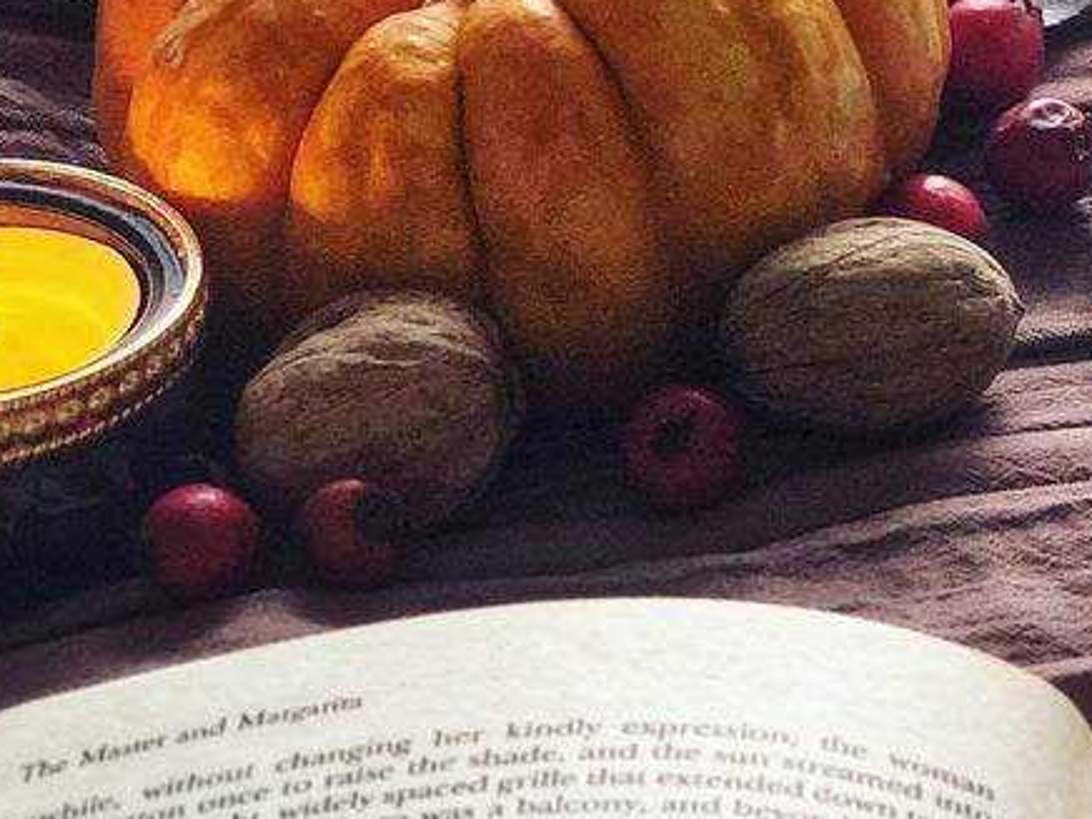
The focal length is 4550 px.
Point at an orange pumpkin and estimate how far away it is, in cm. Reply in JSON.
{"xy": [524, 31], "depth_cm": 53.1}
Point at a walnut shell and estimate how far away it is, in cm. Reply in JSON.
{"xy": [870, 324], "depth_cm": 53.5}
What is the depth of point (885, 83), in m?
0.56
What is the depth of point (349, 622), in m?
0.52
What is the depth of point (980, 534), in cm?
53.1
